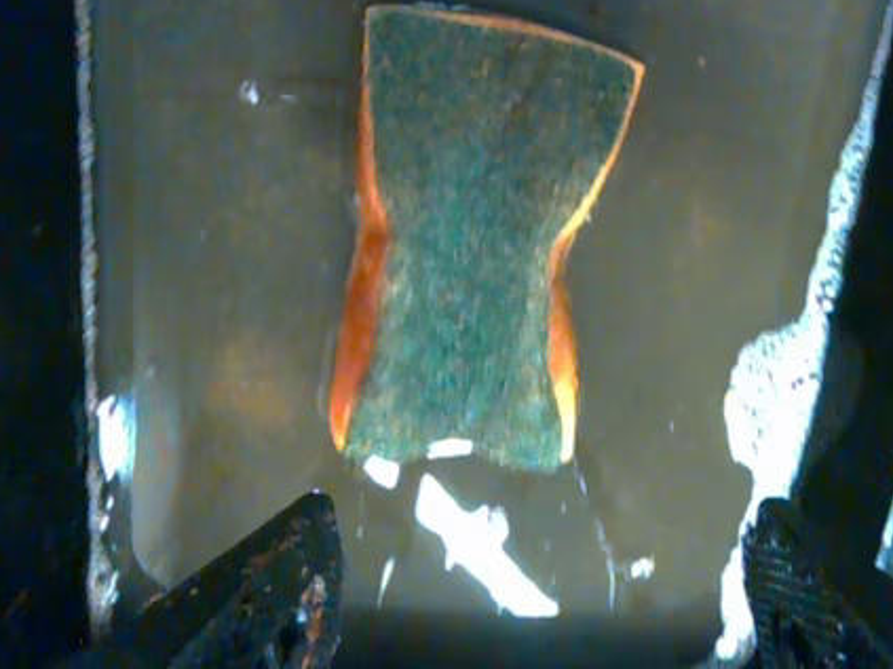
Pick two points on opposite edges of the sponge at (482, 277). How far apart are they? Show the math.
Real size ≈ 8.7 cm
Opposite edges: (467, 453), (506, 17)
Size in pixels = sqrt((506 - 467)^2 + (453 - 17)^2) = 438 px
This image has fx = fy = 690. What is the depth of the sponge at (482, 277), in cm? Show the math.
Depth = focal length * real size / size in pixels = 690 * 8.7 / 438 = 13.7 cm
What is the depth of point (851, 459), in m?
0.168
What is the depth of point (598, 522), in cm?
18.2
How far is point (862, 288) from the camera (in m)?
0.166
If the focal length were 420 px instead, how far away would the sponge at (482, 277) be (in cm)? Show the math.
Depth = focal length * real size / size in pixels = 420 * 8.7 / 438 = 8.3 cm
